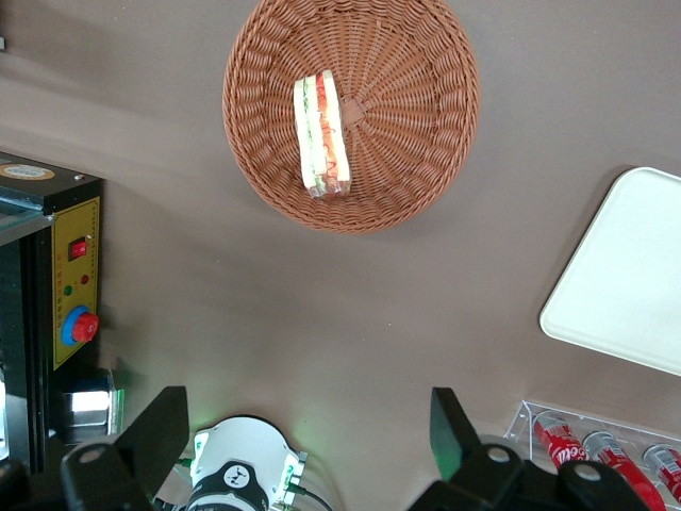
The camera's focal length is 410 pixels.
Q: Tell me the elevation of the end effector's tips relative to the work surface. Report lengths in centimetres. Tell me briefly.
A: The drop is 42.5 cm.
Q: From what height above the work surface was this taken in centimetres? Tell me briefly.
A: The camera is at 55.6 cm.
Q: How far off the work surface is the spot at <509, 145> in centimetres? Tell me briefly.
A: Its height is 0.0 cm.
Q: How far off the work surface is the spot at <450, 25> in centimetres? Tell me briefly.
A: Its height is 5.3 cm.
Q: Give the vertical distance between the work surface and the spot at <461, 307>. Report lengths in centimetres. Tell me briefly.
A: It's 0.0 cm up.
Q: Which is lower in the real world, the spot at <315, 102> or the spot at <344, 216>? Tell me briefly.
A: The spot at <344, 216> is lower.
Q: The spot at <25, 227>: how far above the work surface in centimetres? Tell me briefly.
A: Its height is 15.5 cm.
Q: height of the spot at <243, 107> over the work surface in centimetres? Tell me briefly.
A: Its height is 4.1 cm.
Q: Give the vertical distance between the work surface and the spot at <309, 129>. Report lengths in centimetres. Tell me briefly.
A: It's 8.7 cm up.
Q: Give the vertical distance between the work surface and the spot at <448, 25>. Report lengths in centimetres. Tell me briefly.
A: It's 5.3 cm up.
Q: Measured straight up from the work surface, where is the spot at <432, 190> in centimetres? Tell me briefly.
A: It's 5.4 cm up.
